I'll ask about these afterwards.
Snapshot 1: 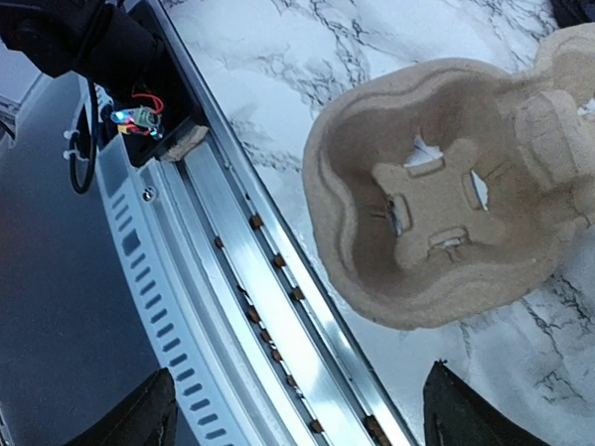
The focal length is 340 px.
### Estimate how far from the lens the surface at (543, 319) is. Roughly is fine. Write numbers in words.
thirteen centimetres

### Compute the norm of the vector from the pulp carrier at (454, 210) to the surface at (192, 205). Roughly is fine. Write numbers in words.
sixteen centimetres

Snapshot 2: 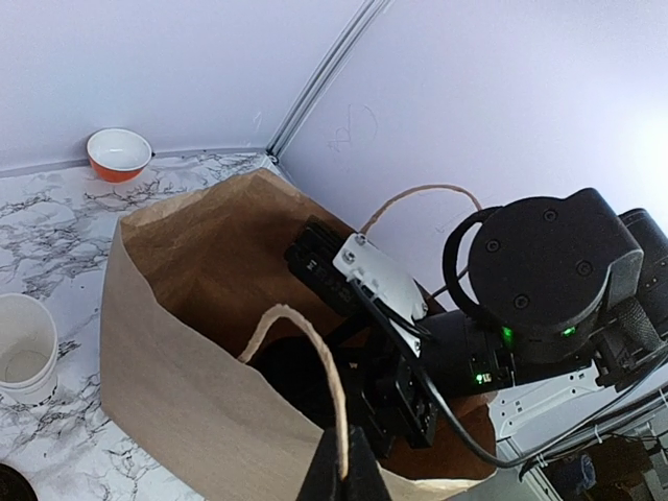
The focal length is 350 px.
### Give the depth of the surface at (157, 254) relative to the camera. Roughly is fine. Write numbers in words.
twenty-three centimetres

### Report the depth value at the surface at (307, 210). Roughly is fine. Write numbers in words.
twenty-six centimetres

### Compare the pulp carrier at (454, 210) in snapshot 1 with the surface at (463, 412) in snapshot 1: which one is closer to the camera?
the surface at (463, 412) in snapshot 1

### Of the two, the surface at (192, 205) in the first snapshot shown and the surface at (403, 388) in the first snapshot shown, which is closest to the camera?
the surface at (403, 388) in the first snapshot shown

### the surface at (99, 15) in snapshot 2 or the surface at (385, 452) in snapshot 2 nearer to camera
the surface at (385, 452) in snapshot 2

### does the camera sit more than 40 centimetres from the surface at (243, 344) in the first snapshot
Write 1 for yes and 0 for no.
0

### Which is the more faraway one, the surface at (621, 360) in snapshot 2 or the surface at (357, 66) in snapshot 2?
the surface at (357, 66) in snapshot 2

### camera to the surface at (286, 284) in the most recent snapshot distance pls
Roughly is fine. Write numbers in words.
thirty-one centimetres

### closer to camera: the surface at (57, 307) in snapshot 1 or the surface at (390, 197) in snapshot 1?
the surface at (390, 197) in snapshot 1

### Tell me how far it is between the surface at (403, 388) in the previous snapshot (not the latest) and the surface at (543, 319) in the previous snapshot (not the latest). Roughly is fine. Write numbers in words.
eight centimetres

